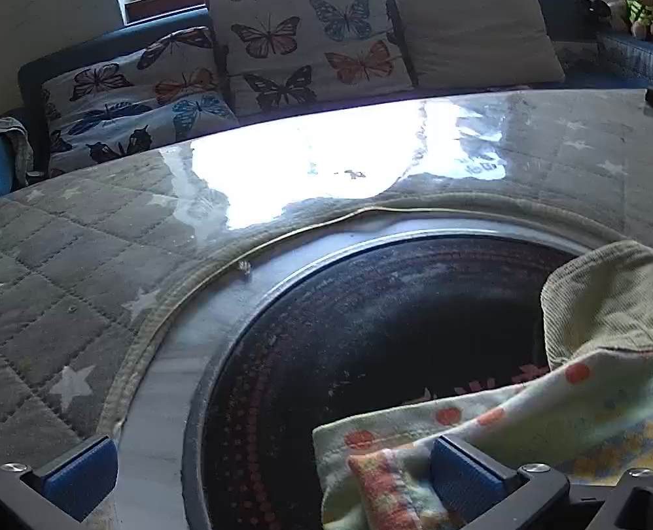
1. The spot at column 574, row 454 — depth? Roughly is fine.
5 inches
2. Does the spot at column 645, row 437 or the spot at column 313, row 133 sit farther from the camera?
the spot at column 313, row 133
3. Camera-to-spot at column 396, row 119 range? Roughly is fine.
16 inches
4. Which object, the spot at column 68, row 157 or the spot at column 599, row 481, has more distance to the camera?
the spot at column 68, row 157
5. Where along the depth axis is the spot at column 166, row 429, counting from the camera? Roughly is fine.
7 inches
